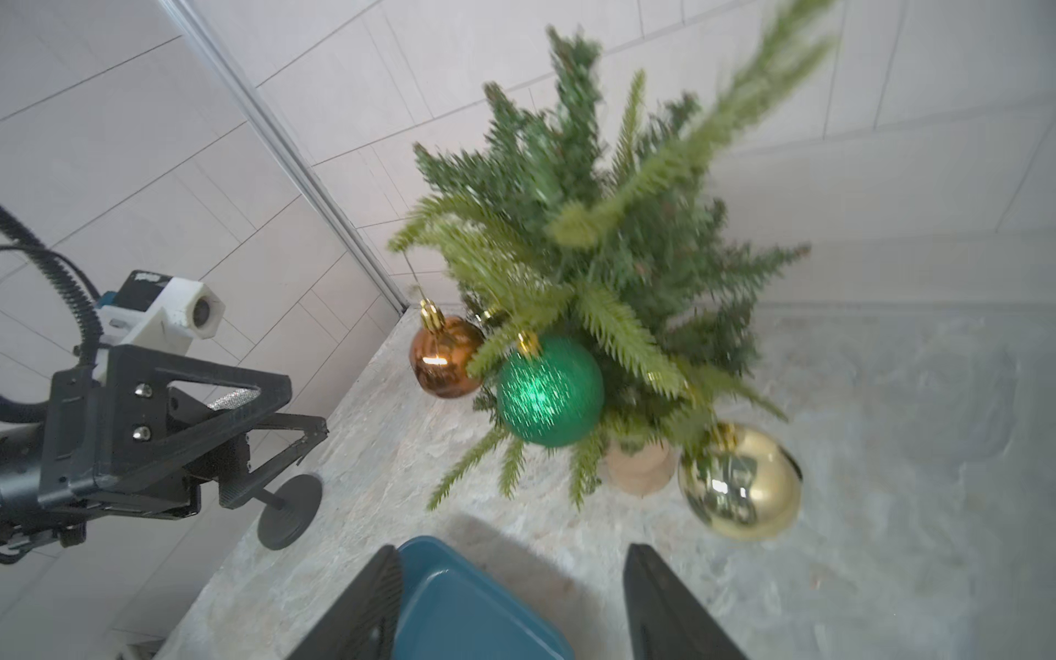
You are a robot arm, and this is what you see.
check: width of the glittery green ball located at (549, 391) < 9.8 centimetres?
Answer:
yes
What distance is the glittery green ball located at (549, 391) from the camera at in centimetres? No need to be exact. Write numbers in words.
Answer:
eighteen centimetres
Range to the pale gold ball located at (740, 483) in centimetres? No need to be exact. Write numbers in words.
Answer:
nineteen centimetres
